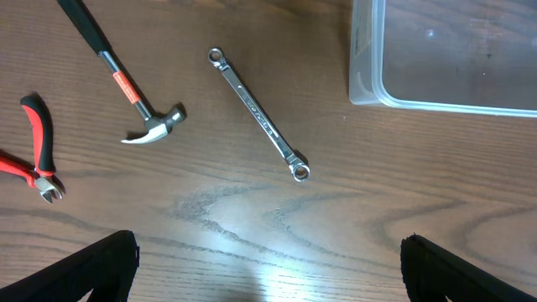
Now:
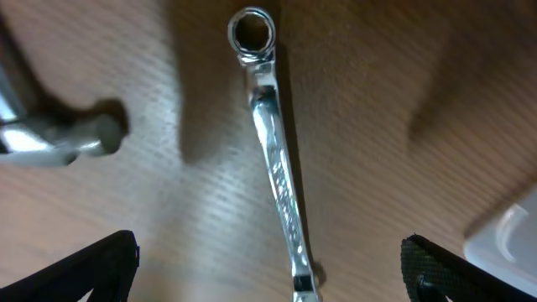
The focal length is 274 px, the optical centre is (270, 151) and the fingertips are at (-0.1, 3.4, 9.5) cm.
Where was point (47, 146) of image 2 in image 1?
[161, 125]
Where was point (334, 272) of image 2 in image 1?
[306, 152]
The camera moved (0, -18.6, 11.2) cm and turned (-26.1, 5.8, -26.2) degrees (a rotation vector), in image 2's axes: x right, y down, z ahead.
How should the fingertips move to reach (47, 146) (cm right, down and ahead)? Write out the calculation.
In image 1: (161, 125)
Lens distortion: small
With the camera's turn undone = (161, 125) rotated by (26.1, -5.8, 26.2) degrees = (162, -89)
Shift in y = -89 - 146 = -235 px
Pixels from centre = -89 - 151 = -240 px
Depth = (focal length × move down - pixels from centre × move ahead) / shift = (274 × (-18.6) - (-240) × 11.2) / (-235) = (-5096.4 - (-2688)) / (-235) = -2408.4 / (-235) = 10.2 cm
Right of the camera = (x - centre x) × depth / focal length = (47 - 270) × 10.2 / 274 = -8.3 cm
Down from the camera = (y - centre y) × depth / focal length = (146 - 151) × 10.2 / 274 = -0.2 cm
From the fingertips = (right, down, depth) - fingertips = (-8.3, -0.2, 10.2) - (-0.1, 3.4, 9.5) = (-8.2, -3.6, 0.7) cm
Between the fingers? no
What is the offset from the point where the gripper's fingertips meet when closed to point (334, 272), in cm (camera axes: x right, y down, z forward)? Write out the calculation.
In image 1: (306, 152)
Lens distortion: small
With the camera's turn undone = (306, 152) rotated by (26.1, -5.8, 26.2) degrees = (306, 35)
Shift in y = 35 - 272 = -237 px
Pixels from centre = 35 - 151 = -116 px
Depth = (focal length × move down - pixels from centre × move ahead) / shift = (274 × (-18.6) - (-116) × 11.2) / (-237) = (-5096.4 - (-1299.2)) / (-237) = -3797.2 / (-237) = 16.0 cm
Right of the camera = (x - centre x) × depth / focal length = (334 - 270) × 16.0 / 274 = 3.7 cm
Down from the camera = (y - centre y) × depth / focal length = (272 - 151) × 16.0 / 274 = 7.1 cm
From the fingertips = (right, down, depth) - fingertips = (3.7, 7.1, 16.0) - (-0.1, 3.4, 9.5) = (3.8, 3.7, 6.5) cm
Between the fingers? no
